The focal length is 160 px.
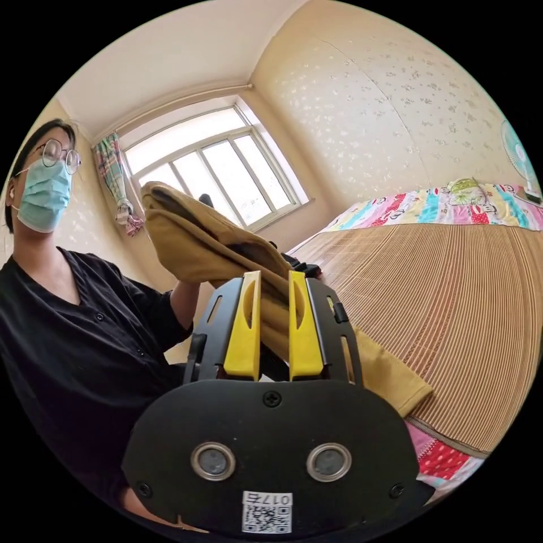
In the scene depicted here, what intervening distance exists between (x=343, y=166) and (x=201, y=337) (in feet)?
6.98

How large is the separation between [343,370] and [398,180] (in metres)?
1.84

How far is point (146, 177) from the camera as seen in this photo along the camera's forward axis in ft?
4.77

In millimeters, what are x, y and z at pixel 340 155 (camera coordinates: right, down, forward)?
(788, -1397, 1419)

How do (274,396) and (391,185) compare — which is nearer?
(274,396)

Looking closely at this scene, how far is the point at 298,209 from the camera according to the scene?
1920 millimetres

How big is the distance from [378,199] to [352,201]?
0.39 m

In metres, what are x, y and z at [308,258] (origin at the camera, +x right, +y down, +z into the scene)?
(0.244, -0.123, 1.056)

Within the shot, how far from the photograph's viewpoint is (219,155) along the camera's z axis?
1.70 meters

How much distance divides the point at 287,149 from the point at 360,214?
1404 mm

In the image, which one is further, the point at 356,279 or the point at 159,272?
the point at 159,272

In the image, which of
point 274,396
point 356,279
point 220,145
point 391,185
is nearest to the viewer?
point 274,396

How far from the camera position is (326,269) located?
80.0cm

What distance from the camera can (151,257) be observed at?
4.898 ft

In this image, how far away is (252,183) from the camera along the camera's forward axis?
1875 millimetres

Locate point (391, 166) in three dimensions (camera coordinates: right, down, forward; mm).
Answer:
(1146, -1064, 1047)

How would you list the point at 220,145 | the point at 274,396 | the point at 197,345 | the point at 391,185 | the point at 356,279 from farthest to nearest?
1. the point at 220,145
2. the point at 391,185
3. the point at 356,279
4. the point at 197,345
5. the point at 274,396

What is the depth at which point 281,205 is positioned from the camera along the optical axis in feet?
6.79

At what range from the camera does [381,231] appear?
787 millimetres

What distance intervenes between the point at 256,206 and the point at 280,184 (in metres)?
0.50

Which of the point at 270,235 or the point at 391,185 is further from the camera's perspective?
the point at 270,235

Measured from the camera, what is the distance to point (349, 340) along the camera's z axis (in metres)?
0.07

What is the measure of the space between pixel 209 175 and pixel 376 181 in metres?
1.98
